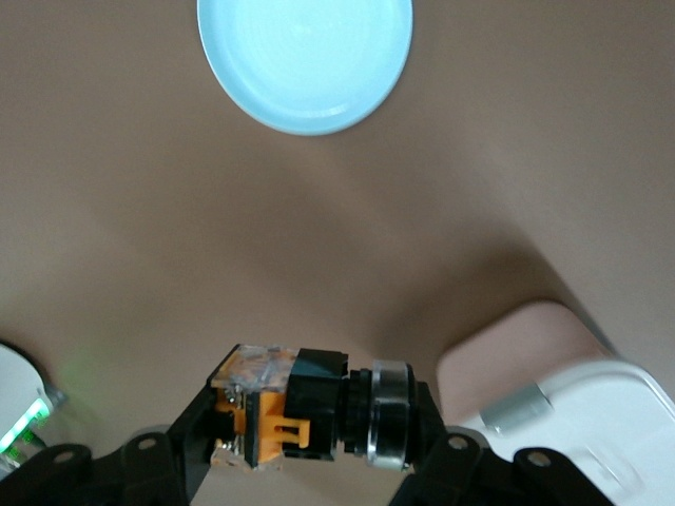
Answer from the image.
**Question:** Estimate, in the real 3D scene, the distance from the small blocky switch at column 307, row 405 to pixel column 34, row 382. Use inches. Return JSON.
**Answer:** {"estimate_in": 25}

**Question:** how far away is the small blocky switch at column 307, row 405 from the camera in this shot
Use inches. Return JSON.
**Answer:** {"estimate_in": 5}

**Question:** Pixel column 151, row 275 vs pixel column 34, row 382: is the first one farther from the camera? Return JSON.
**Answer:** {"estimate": false}

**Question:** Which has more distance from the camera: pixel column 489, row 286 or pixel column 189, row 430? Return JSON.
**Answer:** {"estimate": "pixel column 489, row 286"}

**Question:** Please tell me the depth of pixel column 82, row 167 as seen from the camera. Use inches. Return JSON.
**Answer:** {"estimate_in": 17}

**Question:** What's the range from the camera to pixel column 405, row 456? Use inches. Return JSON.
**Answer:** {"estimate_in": 5}

